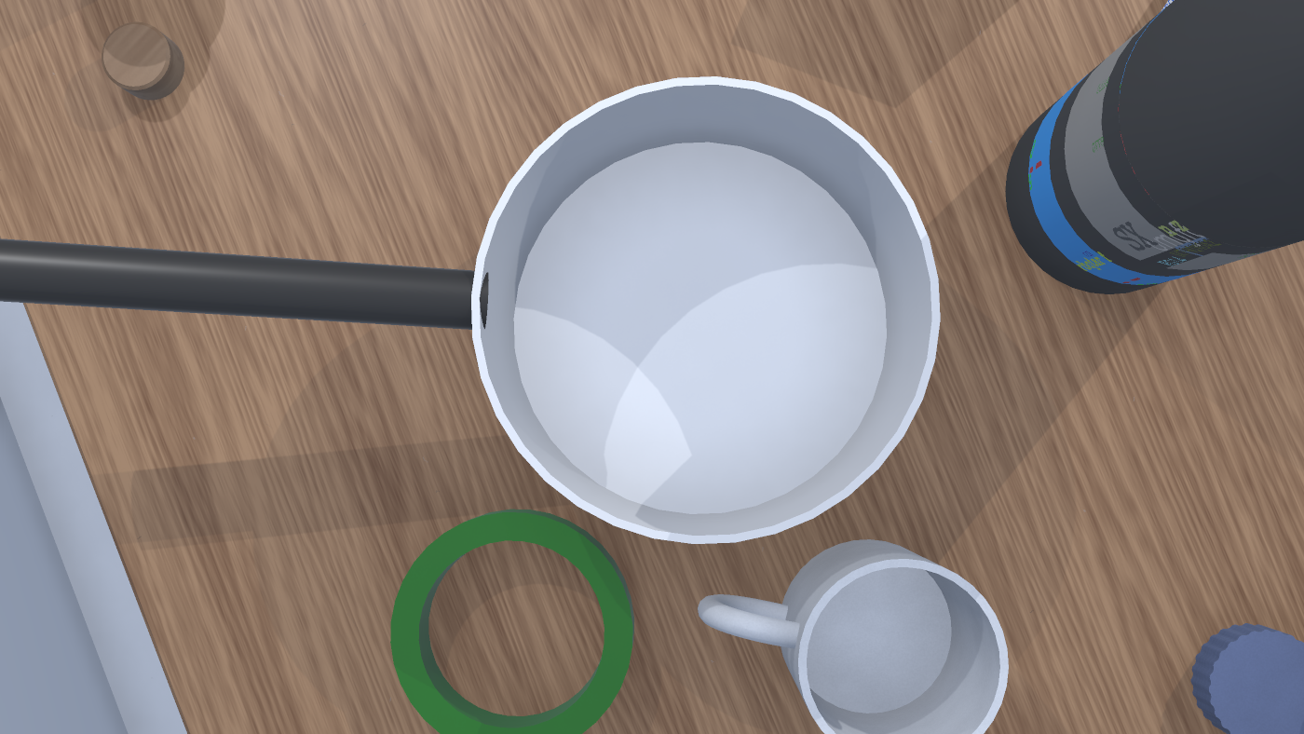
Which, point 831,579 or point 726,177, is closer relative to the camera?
point 831,579

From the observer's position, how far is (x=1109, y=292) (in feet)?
1.974

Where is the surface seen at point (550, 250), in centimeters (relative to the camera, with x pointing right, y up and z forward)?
(-4.4, 5.0, 61.0)

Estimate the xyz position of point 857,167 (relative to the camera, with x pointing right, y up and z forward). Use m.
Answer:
(0.078, 0.076, 0.543)

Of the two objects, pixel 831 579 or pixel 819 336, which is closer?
pixel 831 579

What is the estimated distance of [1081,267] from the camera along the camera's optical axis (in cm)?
57.0

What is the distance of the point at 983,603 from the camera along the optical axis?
0.513 metres

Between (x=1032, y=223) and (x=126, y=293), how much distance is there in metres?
0.350

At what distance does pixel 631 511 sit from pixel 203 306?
0.176m

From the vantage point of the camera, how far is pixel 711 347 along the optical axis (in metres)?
0.607

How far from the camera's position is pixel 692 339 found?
60.8cm

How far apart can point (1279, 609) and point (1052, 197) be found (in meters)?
0.210

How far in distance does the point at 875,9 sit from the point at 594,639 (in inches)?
11.66

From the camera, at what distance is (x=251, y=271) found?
0.506 metres

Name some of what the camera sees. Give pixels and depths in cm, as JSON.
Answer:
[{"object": "pot", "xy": [637, 306], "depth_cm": 60.9}]

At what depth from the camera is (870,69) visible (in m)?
0.616

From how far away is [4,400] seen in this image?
1334 millimetres
